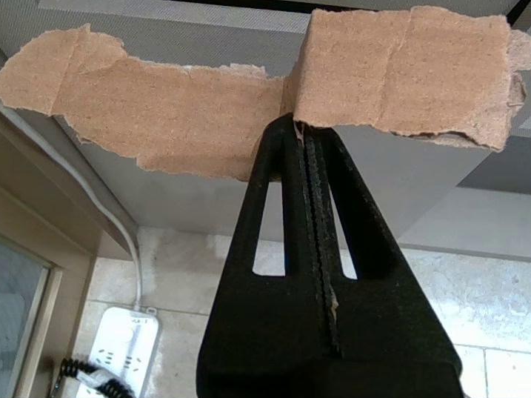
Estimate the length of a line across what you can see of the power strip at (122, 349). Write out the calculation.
Real size ≈ 9.2 cm
Edges: (94, 342), (152, 358)
Size in the image = √((152 - 94)² + (358 - 342)²) = 60 px
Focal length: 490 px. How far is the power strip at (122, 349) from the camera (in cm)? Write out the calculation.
Depth = focal length × real size / size in the image = 490 × 9.2 / 60 = 75.1 cm
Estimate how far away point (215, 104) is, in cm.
12.7
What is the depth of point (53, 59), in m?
0.132
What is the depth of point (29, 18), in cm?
29.3
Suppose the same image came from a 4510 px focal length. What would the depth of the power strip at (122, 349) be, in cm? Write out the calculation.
Depth = focal length × real size / size in the image = 4510 × 9.2 / 60 = 691.5 cm
